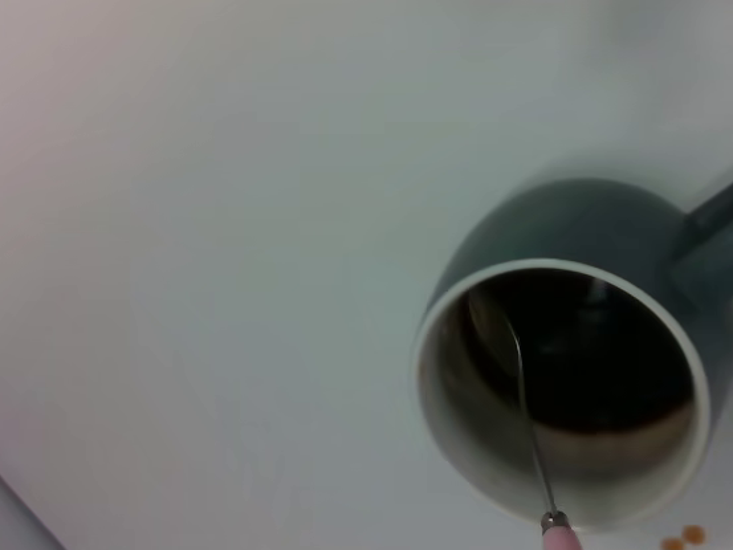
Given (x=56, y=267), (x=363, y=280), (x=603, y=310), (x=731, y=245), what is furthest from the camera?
(x=56, y=267)

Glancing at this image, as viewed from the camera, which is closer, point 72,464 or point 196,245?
point 196,245

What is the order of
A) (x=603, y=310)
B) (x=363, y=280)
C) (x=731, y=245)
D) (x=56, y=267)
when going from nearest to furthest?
(x=731, y=245) < (x=603, y=310) < (x=363, y=280) < (x=56, y=267)

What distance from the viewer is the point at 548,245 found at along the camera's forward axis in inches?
8.15

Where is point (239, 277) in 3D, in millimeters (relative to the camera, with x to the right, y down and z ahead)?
(-54, 1, 344)

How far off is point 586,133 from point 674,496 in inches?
4.88

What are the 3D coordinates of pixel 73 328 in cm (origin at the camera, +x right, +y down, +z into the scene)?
(-14.0, 2.5, 39.0)

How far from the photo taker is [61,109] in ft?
1.155

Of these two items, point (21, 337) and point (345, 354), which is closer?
point (345, 354)

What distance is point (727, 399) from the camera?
0.281 m

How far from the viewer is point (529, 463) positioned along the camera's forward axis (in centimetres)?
23.7

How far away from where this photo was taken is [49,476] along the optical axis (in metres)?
0.427

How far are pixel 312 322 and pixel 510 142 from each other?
0.113 m

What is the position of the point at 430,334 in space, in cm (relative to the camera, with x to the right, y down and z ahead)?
(1.7, 1.6, 21.9)

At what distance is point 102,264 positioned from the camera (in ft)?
1.215

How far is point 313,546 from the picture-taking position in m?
0.374

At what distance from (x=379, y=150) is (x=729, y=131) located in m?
0.119

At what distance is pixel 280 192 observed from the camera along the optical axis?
1.062 feet

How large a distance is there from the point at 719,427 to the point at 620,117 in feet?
0.375

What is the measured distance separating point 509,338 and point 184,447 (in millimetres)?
182

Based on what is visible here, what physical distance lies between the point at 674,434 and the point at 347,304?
0.140 metres

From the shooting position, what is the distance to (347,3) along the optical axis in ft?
0.943

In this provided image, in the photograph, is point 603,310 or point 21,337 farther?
point 21,337
